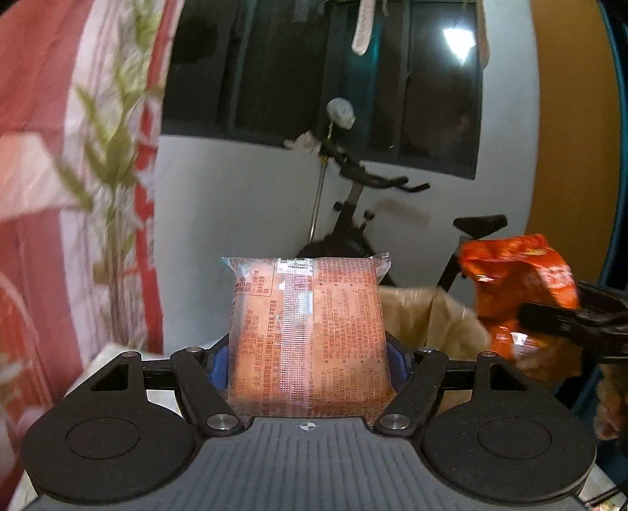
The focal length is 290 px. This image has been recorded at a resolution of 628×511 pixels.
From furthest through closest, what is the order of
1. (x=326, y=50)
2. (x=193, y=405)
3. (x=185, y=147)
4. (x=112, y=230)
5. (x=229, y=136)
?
(x=326, y=50) > (x=229, y=136) > (x=185, y=147) > (x=112, y=230) > (x=193, y=405)

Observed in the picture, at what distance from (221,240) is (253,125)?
651mm

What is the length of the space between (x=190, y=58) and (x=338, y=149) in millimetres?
861

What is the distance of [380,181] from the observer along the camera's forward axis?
44.23 inches

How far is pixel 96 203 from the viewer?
1.525 feet

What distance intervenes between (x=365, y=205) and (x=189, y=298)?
104.7 cm

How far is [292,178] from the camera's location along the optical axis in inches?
61.59

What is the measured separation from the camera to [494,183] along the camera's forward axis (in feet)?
3.810

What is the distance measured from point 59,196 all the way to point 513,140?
64.43 inches

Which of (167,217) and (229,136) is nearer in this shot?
(167,217)

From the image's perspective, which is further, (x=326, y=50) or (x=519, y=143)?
(x=326, y=50)

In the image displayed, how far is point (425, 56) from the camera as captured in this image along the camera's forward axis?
4.331 ft

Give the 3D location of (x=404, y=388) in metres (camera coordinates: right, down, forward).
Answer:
(0.026, 0.034, 0.074)

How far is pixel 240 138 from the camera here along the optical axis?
1.315 meters

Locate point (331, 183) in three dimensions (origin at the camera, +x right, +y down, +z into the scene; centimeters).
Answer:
(13.7, -50.2, 174.4)

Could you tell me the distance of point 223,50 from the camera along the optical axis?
1146 millimetres

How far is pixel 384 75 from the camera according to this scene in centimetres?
155.6
